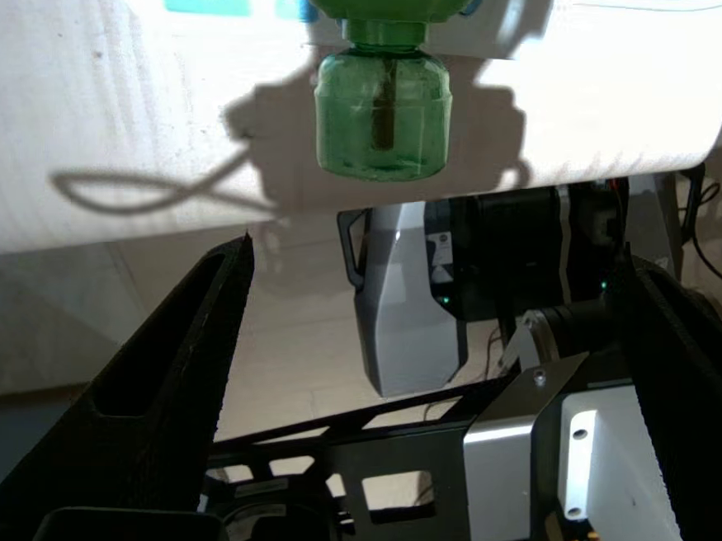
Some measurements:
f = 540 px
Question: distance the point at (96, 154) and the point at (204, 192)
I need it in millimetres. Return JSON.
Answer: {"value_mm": 54}

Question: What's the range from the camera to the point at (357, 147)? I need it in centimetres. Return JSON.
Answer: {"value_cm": 17.5}

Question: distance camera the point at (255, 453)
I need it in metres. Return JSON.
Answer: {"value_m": 0.448}

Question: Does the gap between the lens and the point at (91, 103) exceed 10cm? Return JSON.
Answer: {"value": true}

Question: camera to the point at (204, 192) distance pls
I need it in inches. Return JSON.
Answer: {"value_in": 11.2}

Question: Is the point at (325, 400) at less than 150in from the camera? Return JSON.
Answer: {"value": true}

